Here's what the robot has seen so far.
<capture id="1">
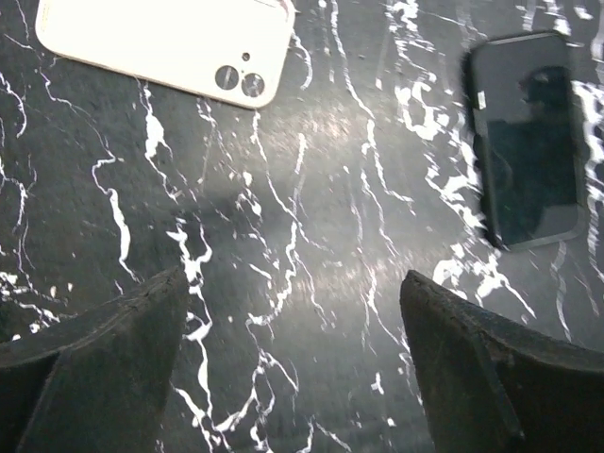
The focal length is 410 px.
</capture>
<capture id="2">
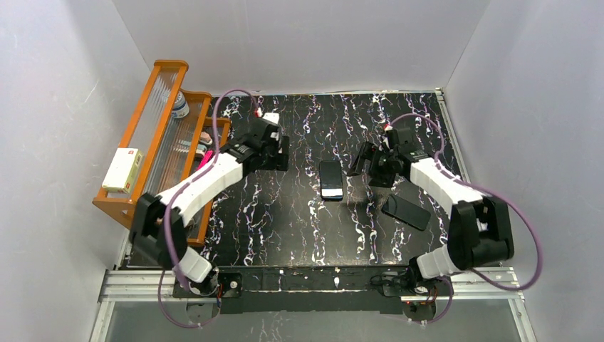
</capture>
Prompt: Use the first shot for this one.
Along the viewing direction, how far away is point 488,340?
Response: 84 mm

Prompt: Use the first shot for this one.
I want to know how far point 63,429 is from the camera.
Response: 72 mm

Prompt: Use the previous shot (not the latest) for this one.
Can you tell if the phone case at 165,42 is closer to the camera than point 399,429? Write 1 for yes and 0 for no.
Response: 1

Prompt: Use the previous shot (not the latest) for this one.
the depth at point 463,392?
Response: 95 mm

